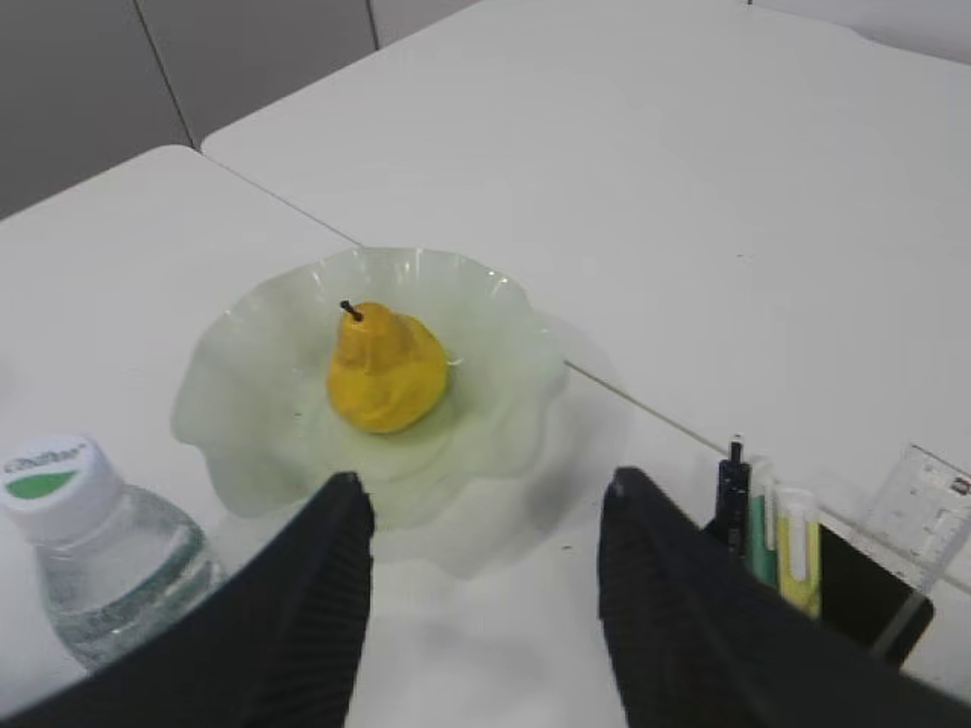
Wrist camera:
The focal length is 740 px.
The true width of the yellow pear is 7.0 cm.
Between the pale green wavy plate and the dark pen, the one more in the foreground is the dark pen.
The image puts the yellow-green knife at a depth of 28.5 cm.
Measured in 3D, the distance from the dark pen at x=732, y=492 to the yellow-green knife at x=797, y=551 is 3.5 cm.
